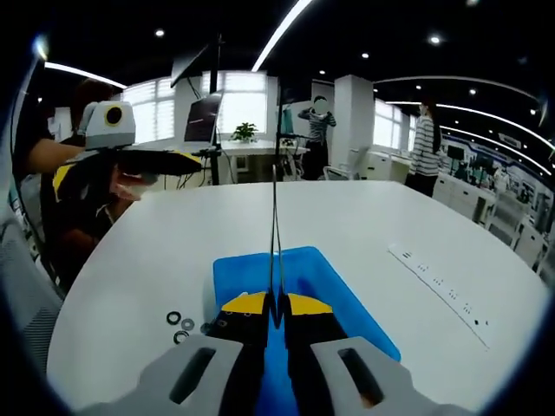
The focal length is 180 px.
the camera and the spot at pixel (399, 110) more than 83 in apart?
Yes
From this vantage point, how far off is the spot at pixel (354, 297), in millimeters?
144 mm
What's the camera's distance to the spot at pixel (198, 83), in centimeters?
313.5 cm
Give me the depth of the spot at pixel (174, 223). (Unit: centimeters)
35.0 cm
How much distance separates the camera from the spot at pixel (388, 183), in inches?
31.4 in
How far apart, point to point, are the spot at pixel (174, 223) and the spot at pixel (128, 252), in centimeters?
12.8 cm
